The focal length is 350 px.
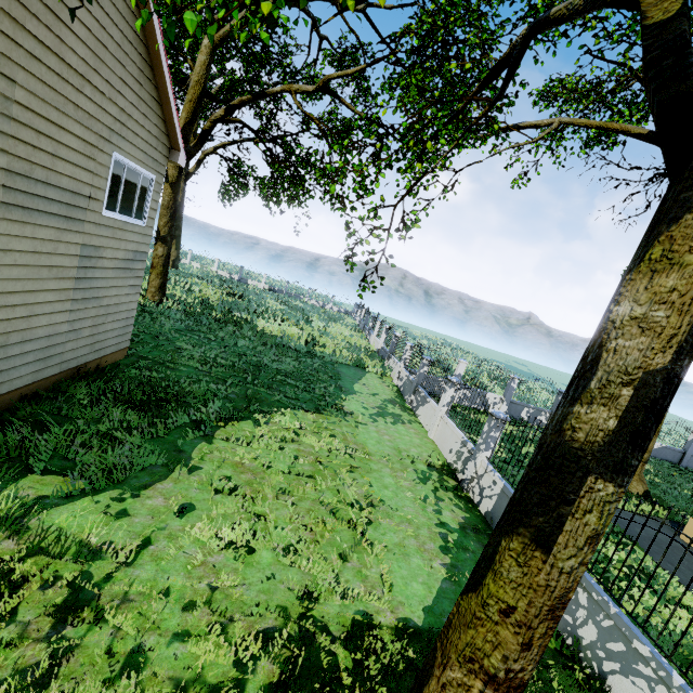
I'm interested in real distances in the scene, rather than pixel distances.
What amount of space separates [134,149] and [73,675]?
31.7 ft

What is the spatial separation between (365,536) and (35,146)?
28.7 ft

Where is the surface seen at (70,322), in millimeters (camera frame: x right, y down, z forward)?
(-6291, -556, 7910)

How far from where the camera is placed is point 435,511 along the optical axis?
26.5ft

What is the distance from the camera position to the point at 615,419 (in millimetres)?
2514

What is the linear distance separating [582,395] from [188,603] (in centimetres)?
499

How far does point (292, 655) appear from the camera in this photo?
13.5 feet

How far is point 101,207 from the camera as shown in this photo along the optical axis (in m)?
7.77

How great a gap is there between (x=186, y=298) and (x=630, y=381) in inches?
889

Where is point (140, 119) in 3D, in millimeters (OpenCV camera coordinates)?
(-4874, -5360, 8188)

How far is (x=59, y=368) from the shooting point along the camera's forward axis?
7965 millimetres

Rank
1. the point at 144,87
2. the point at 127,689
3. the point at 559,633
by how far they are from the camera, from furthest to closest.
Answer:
the point at 144,87 > the point at 559,633 > the point at 127,689

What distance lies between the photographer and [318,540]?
600cm

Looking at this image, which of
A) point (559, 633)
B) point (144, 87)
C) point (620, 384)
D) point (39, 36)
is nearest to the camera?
point (620, 384)

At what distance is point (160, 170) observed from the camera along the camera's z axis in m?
9.74

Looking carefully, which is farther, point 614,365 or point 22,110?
point 22,110

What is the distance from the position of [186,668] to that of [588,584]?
6049 mm

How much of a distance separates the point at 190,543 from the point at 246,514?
1.07 metres

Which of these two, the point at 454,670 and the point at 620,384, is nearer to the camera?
the point at 620,384

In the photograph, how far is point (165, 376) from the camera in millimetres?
10531

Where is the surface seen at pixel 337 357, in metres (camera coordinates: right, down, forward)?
(-0.52, 0.65, 19.75)

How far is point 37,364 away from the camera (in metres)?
7.25

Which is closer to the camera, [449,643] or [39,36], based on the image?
[449,643]
